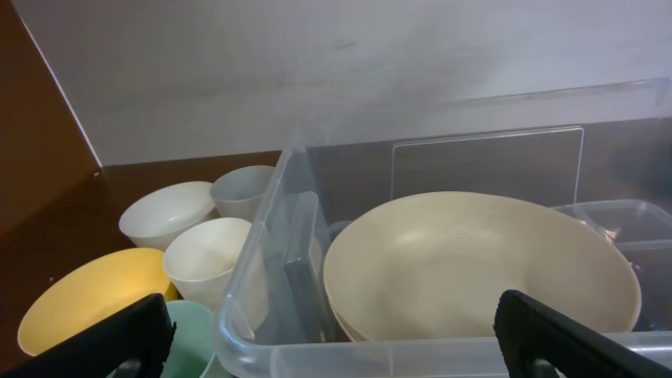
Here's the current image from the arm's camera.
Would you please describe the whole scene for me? A clear plastic bin stands on a dark brown surface with a large cream-coloured oval dish inside it. To the left of the bin are several cups and bowls in white, yellow and pale green. A plain pale wall is behind them, and two dark gripper fingers reach in from the bottom of the view.
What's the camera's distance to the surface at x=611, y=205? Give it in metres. 0.375 m.
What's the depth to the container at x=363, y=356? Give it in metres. 0.130 m.
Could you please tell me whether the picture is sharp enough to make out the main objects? Yes, the picture is reasonably sharp and the main objects are easy to make out.
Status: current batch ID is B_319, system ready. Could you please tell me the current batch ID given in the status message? The current batch ID is B_319.
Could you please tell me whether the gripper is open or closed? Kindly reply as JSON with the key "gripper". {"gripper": "open"}
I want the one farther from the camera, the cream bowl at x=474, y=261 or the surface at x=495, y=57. The surface at x=495, y=57.
